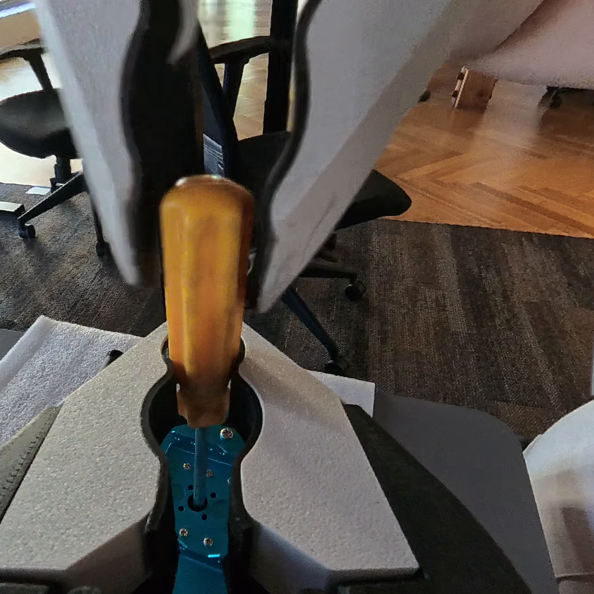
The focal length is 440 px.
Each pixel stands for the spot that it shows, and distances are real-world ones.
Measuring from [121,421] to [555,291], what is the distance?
190.4 centimetres

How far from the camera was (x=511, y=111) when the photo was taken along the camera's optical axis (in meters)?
3.448

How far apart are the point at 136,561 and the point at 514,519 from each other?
25.9cm

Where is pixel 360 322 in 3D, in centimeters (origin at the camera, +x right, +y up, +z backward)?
(18.5, -10.2, -151.8)

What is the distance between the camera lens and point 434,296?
1.669 m

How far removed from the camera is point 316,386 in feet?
0.334

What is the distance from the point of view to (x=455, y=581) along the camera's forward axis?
6.3cm

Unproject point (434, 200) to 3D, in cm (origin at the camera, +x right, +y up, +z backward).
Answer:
(58.2, 40.6, -228.7)

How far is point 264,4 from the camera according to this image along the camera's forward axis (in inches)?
82.80

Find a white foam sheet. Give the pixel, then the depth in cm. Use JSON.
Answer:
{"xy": [48, 365], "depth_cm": 30.4}

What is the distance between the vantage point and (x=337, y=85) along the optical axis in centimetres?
7.4

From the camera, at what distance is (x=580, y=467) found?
31.3 centimetres

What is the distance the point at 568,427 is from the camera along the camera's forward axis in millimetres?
358

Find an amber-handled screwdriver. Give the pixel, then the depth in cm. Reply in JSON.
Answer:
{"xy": [206, 291], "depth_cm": 8.8}

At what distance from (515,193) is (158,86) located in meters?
2.558
